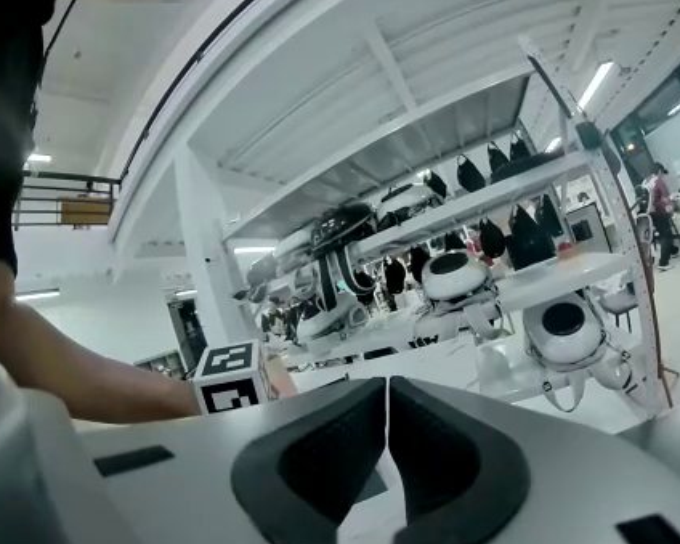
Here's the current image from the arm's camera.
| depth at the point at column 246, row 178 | 2.70 m |
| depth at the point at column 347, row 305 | 1.40 m |
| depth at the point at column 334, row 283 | 1.07 m |
